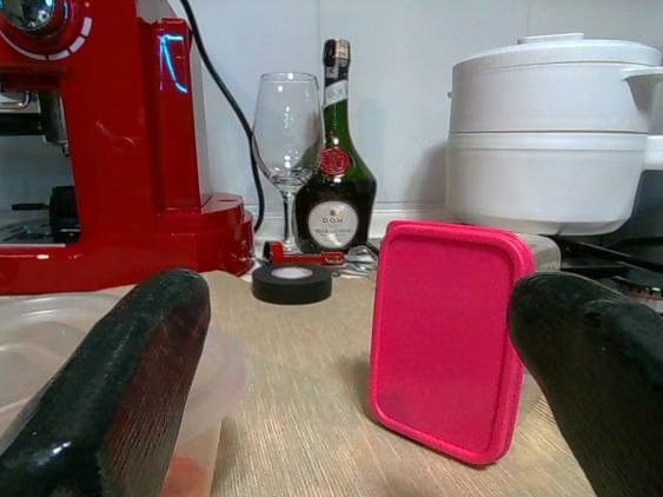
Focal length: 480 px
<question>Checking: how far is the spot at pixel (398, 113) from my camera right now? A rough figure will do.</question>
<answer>26 in</answer>
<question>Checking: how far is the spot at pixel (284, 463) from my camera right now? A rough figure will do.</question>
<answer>7 in</answer>
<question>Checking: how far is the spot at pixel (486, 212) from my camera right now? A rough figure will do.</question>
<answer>19 in</answer>
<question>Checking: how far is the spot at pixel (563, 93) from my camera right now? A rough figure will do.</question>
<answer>17 in</answer>
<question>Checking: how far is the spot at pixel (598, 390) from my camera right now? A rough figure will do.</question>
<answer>3 in</answer>
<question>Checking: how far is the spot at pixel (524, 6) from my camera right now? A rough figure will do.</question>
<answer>26 in</answer>
